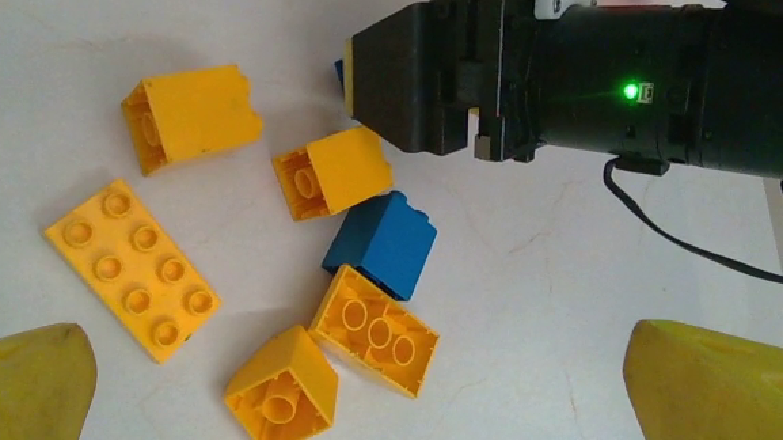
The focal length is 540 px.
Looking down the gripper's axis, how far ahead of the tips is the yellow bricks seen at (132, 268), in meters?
0.086 meters

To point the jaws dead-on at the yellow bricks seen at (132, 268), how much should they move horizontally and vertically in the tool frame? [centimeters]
left 8.1 centimeters, down 5.0 centimeters

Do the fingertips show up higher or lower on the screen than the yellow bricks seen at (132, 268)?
lower

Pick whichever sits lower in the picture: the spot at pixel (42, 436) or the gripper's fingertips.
the spot at pixel (42, 436)

